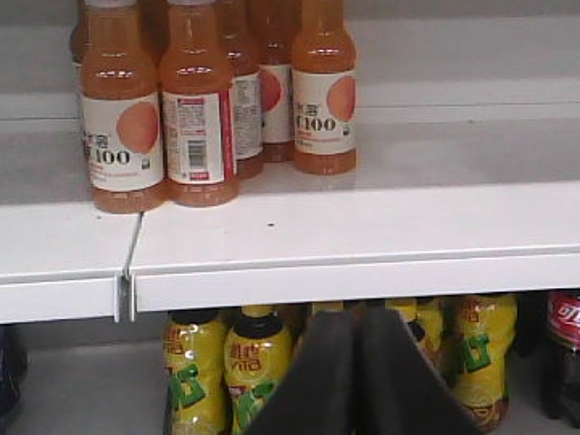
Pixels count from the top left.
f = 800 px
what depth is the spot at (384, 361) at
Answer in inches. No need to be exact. 4 inches
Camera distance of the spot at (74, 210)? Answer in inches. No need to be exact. 29 inches
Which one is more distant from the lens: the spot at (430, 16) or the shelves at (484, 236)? The spot at (430, 16)
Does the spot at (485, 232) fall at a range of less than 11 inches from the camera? No
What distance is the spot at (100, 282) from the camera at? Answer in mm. 619 millimetres
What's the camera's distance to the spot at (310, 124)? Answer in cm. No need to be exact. 78 centimetres
